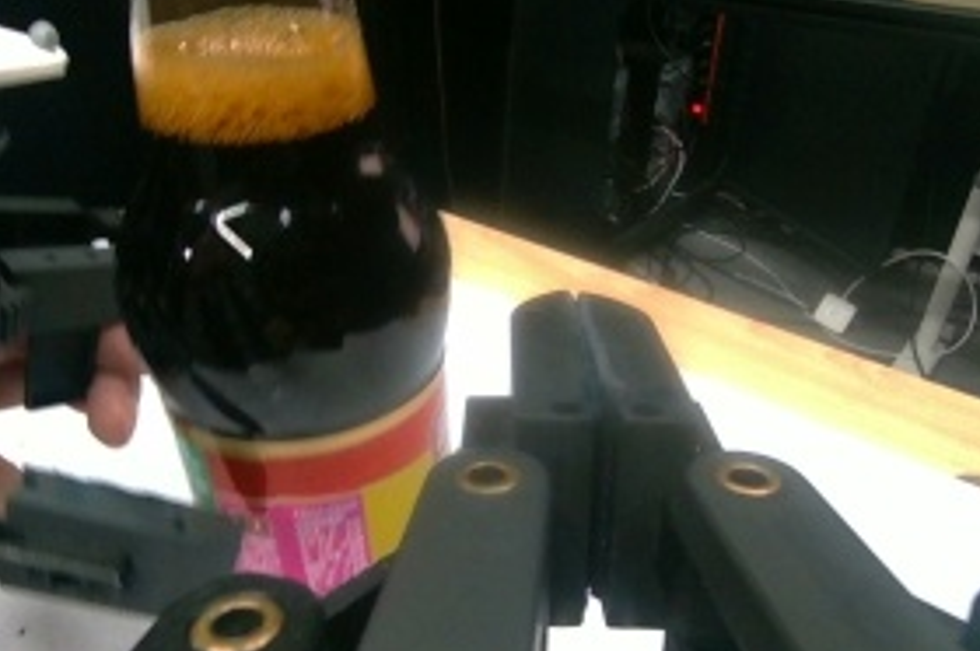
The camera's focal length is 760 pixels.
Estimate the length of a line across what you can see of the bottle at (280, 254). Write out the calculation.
True size ≈ 5.8 cm
Opposite edges: (120, 256), (445, 253)
Apparent size = √((445 − 120)² + (256 − 253)²) = 325 px
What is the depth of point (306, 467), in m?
0.143
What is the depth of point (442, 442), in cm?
16.9
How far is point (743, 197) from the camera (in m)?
1.940
